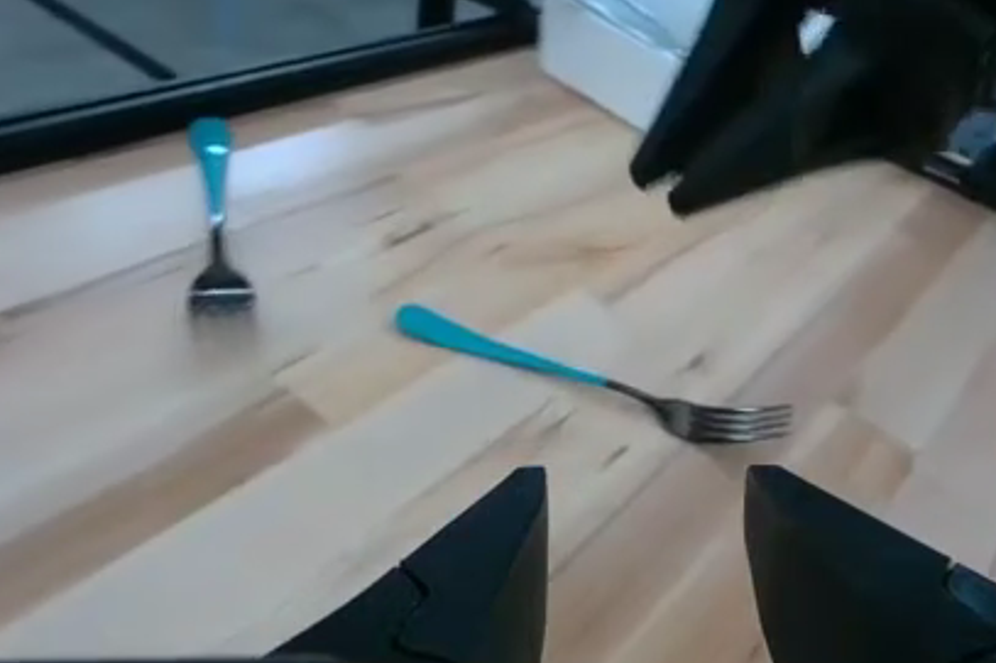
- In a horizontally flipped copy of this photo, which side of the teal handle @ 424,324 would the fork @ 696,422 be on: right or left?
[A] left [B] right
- [A]
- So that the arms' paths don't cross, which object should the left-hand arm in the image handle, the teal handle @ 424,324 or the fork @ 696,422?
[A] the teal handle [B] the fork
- [A]
